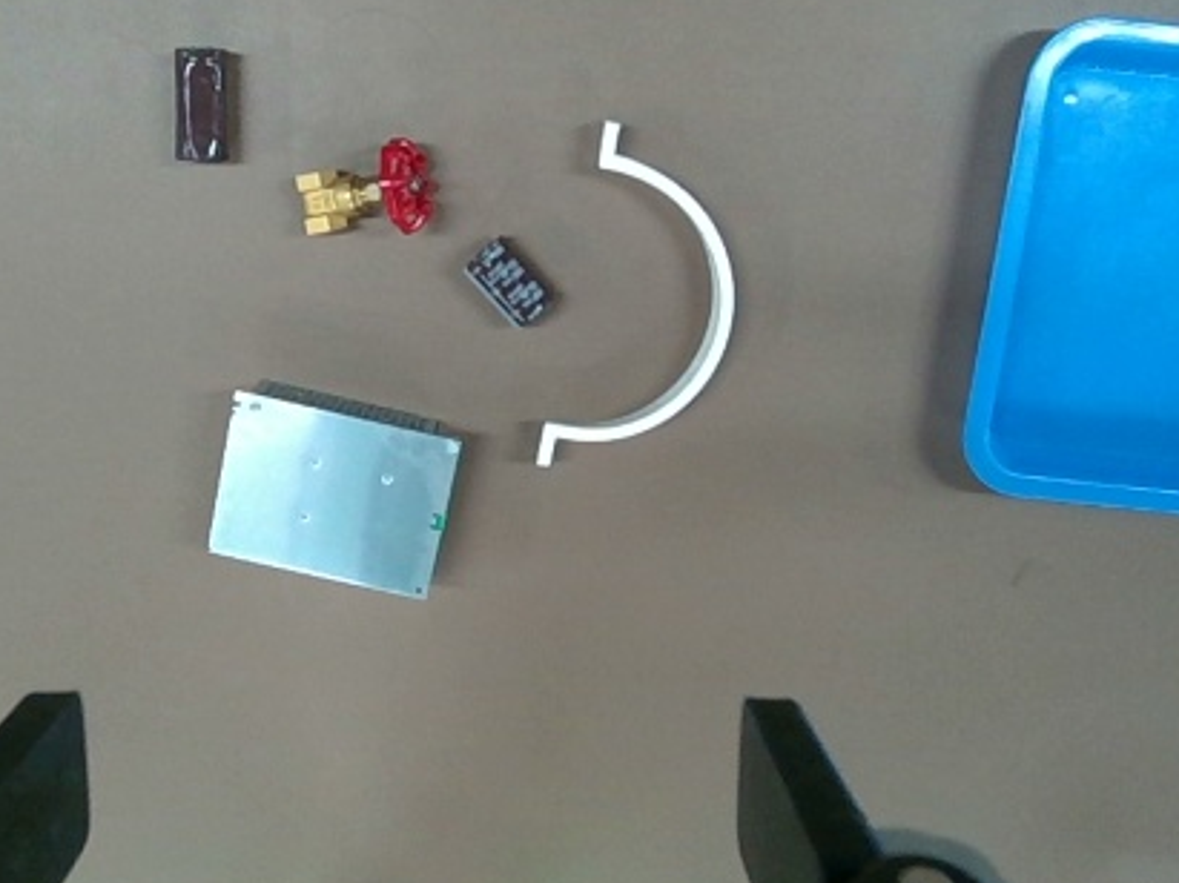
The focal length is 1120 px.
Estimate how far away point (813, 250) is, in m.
0.636
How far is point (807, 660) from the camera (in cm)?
68.1
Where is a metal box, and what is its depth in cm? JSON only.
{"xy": [337, 485], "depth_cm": 63.2}
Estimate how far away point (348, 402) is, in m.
0.655
